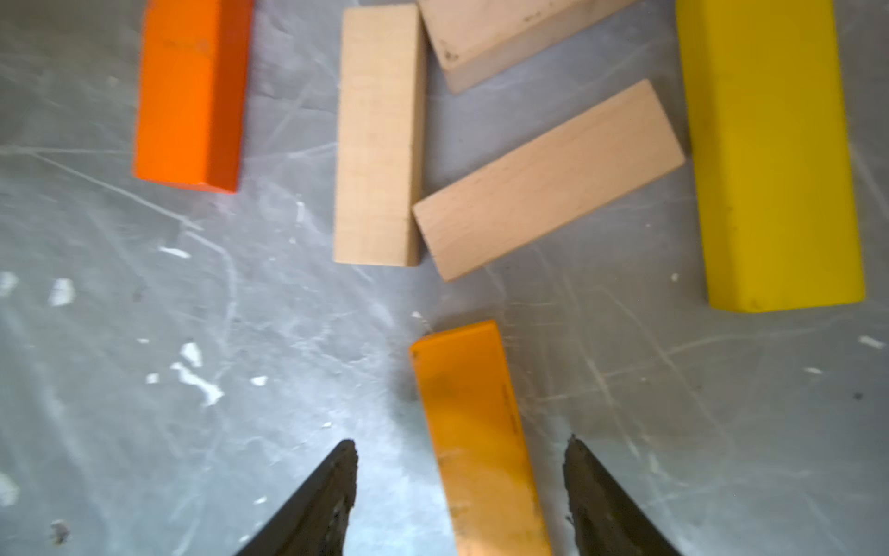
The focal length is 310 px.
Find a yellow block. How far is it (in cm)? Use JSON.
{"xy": [461, 369], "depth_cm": 9.7}
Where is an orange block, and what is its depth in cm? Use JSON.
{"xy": [196, 33], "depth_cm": 10.6}
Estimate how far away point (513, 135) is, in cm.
10.9
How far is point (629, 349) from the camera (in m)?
0.104
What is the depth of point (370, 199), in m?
0.100
